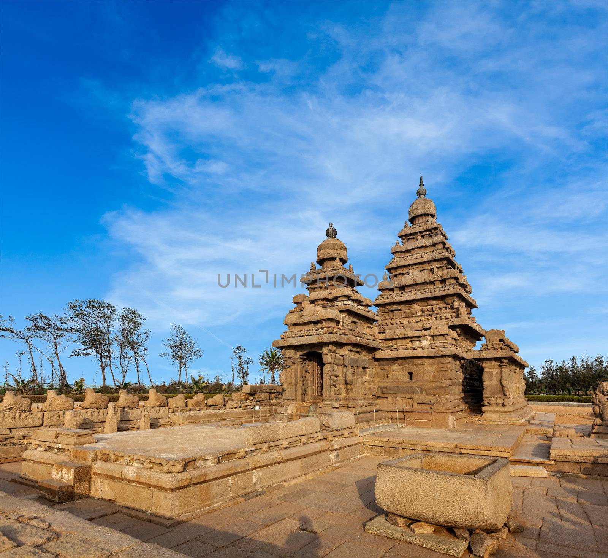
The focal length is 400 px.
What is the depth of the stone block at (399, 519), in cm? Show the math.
Edges: (386, 514), (412, 522)
True size ~ 32.2 cm
Apparent size = sqrt((412 - 386)**2 + (522 - 514)**2) = 27 px
Depth = focal length * true size / apparent size = 400 * 32.2 / 27 = 477.0 cm
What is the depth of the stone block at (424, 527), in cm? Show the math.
Edges: (408, 526), (436, 526)
True size ~ 32.4 cm
Apparent size = 436 - 408 = 28 px
Depth = focal length * true size / apparent size = 400 * 32.4 / 28 = 462.9 cm
